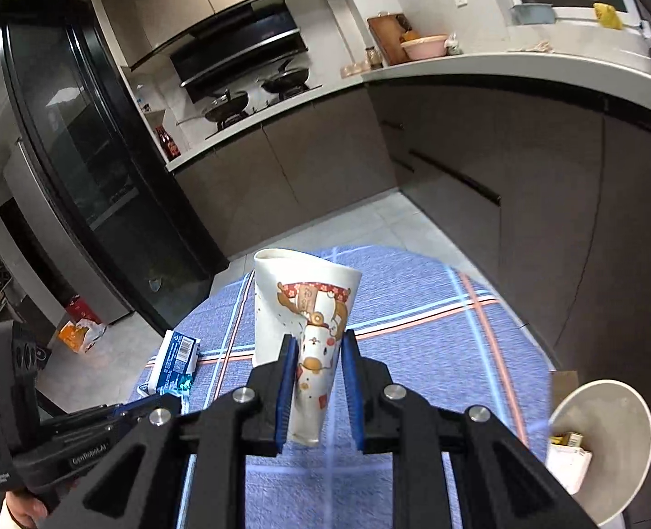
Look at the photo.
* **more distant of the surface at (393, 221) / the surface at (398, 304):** The surface at (393, 221).
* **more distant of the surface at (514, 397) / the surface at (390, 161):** The surface at (390, 161).
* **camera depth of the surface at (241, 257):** 6.1ft.
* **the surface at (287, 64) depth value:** 4.8ft.
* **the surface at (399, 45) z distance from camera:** 4.3ft.
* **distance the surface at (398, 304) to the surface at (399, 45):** 5.8ft.
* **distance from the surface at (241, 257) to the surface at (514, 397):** 6.0ft.
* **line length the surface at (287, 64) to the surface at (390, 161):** 3.1ft.
